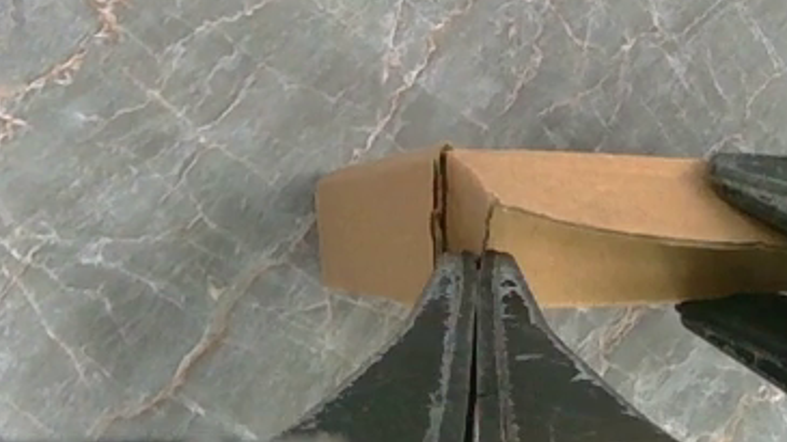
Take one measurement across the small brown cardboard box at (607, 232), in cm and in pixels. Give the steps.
Physical span: about 2.5 cm
Edges: (606, 302), (610, 155)
Span in pixels = sqrt((610 - 606)^2 + (302 - 155)^2) = 147 px
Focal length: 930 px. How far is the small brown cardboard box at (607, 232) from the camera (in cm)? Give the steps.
Distance = focal length * physical span / span in pixels = 930 * 2.5 / 147 = 15.8 cm
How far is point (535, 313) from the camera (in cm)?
11.6
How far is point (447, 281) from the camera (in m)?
0.128
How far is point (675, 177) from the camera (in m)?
0.166
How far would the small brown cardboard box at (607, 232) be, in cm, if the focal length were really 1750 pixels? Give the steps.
Distance = focal length * physical span / span in pixels = 1750 * 2.5 / 147 = 29.8 cm
